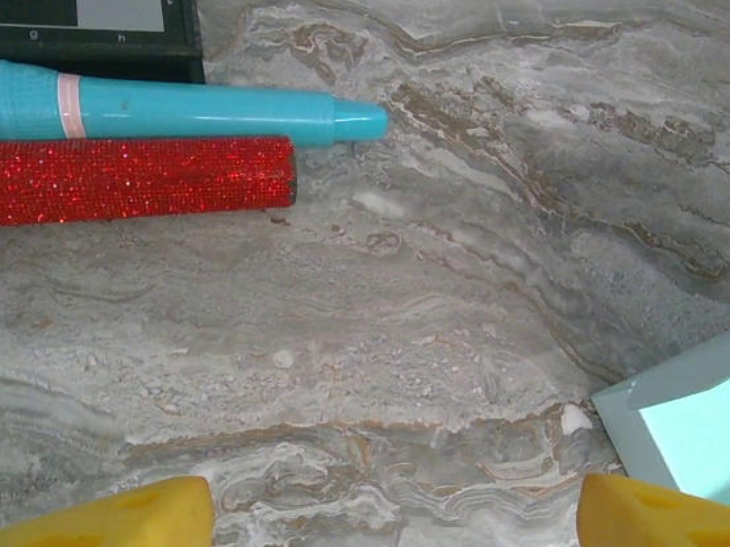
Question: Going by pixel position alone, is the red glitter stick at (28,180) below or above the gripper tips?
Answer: above

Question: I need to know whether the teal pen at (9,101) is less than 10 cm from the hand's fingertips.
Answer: nope

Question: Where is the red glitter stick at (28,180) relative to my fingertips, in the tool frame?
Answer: 17.1 cm left, 2.4 cm up and 17.1 cm forward

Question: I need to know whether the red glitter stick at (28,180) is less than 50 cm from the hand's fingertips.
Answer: yep

